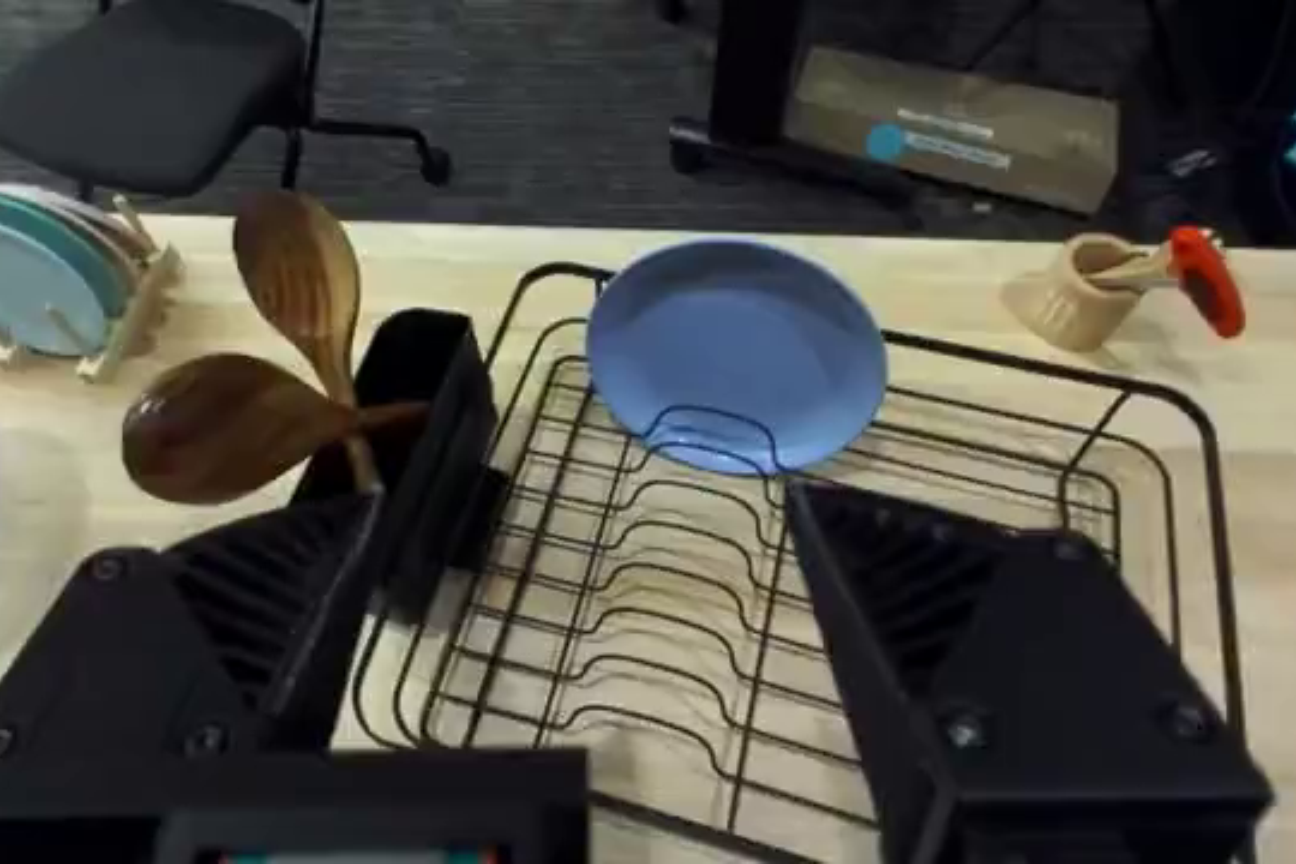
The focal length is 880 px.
Tell me how wide the blue plate at x=733, y=337 is.
6.8 inches
Farther one, the wooden spoon at x=231, y=418 or the blue plate at x=733, y=337?
the blue plate
Say the depth of the rack at x=625, y=644.
20.7 inches
